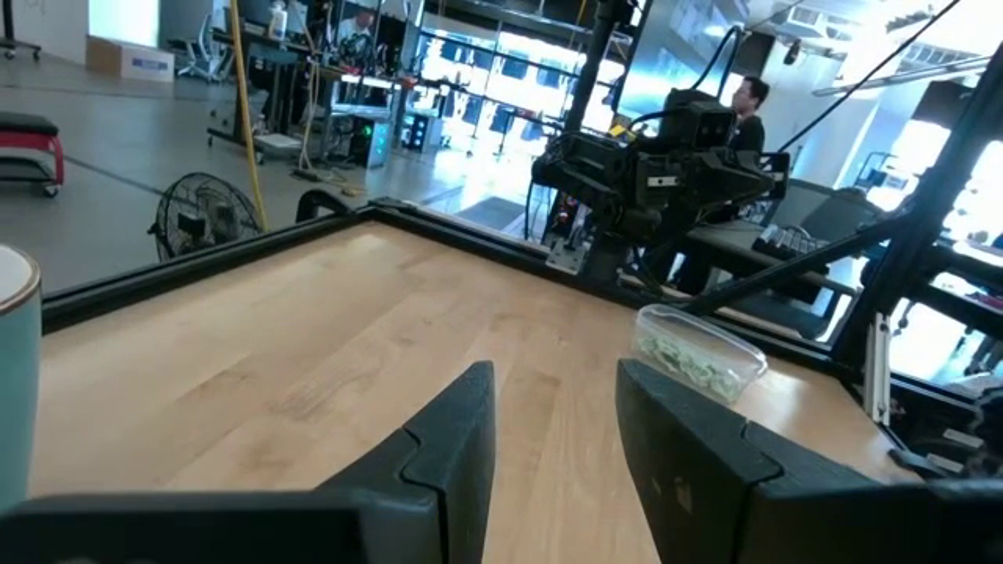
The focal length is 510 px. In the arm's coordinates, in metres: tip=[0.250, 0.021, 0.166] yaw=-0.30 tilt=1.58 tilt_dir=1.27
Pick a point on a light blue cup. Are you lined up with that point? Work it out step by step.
Light blue cup: at (19, 268)
Going straight down, the gripper lands: below the picture
Error right in the picture ≈ -0.199 m
Error up in the picture ≈ 0.100 m
Picture right, in the arm's axes = (cos(yaw), sin(yaw)) = (cos(-0.30), sin(-0.30)) = (0.955, -0.296)
Picture up, in the arm's axes = (-sin(yaw), cos(yaw)) = (0.296, 0.955)
Move = error right × picture right + error up × picture up = -0.199 × (0.955, -0.296) + 0.100 × (0.296, 0.955) = (-0.160, 0.154) m
Goal = tip + move = (0.250, 0.021) + (-0.160, 0.154) = (0.090, 0.175) m
Distance to move = √((-0.160)² + 0.154²) = 0.222 m
Lined up (within 0.02 m)? 0.222 ≥ 0.02, so no
